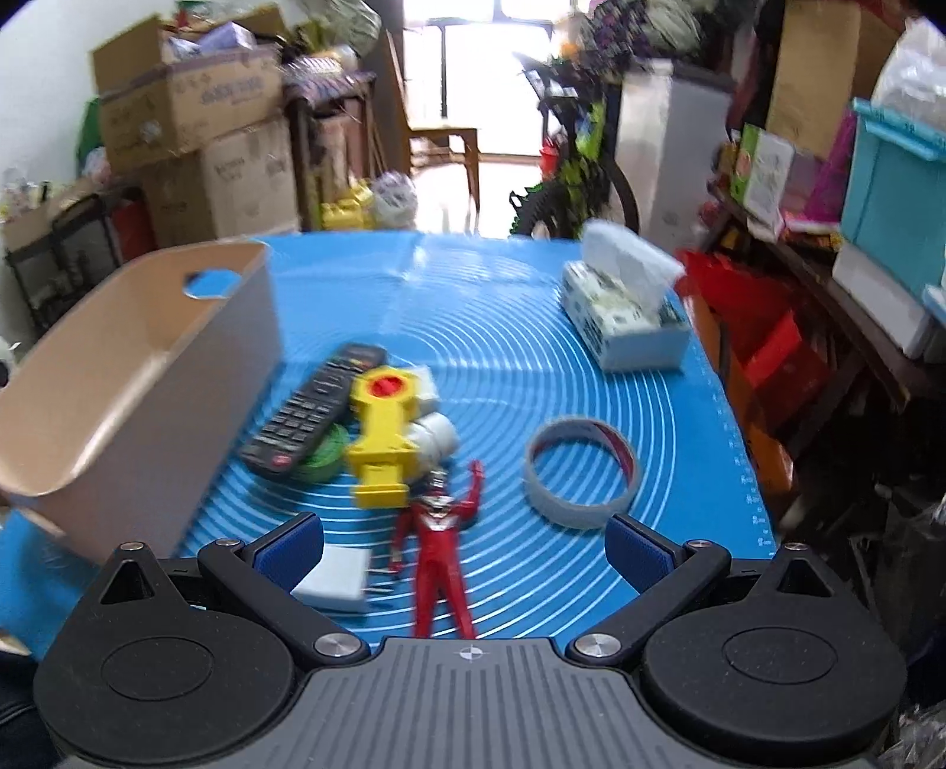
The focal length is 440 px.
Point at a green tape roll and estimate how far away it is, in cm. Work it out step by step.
Position in the image: (323, 465)
Edge pixels: (307, 483), (349, 433)
Size in pixels = √((349 - 307)² + (483 - 433)²) = 65 px
Real size ≈ 4.7 cm
Depth = focal length · real size / size in pixels = 440 · 4.7 / 65 = 31.8 cm
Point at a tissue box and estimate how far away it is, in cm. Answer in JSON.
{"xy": [624, 320], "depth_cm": 36.6}
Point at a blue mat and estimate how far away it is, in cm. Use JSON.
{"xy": [503, 355], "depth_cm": 41.1}
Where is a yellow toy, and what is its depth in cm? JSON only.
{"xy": [385, 435], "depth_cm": 26.1}
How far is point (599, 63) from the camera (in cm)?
101.5
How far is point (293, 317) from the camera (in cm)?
46.3
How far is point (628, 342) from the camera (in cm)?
36.7
